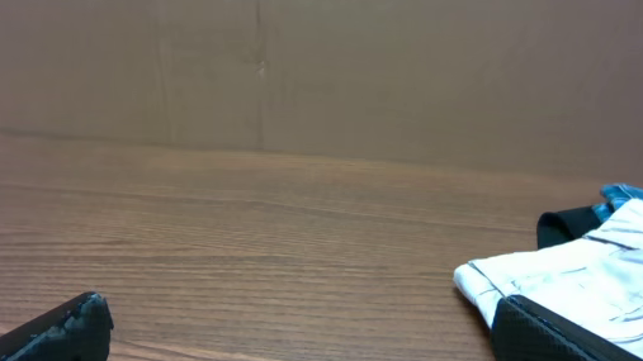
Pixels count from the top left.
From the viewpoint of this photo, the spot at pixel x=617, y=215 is 16.3 in away.
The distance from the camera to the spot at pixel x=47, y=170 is 21.5 in.
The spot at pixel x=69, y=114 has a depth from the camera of 25.1 in.
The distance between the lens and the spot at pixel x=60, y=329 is 2.9 in.
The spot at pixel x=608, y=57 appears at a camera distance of 21.6 in.
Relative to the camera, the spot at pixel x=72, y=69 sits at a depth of 23.6 in.
